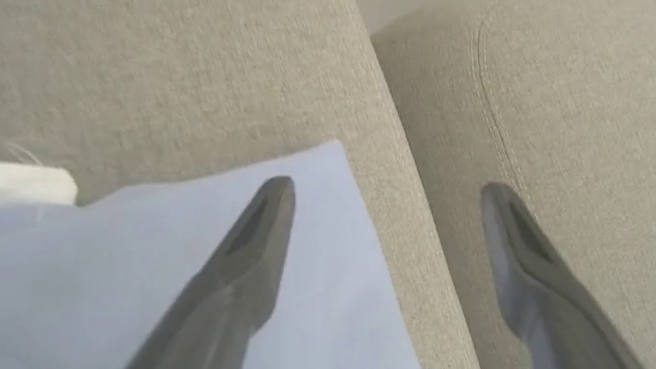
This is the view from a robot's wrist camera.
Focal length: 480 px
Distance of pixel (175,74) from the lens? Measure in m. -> around 0.204 m
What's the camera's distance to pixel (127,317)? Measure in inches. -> around 7.1 in
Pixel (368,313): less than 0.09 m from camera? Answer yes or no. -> no
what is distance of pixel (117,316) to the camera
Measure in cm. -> around 17.8 cm
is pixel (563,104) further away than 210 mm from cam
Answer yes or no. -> yes
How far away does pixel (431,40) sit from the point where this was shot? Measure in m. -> around 0.312 m
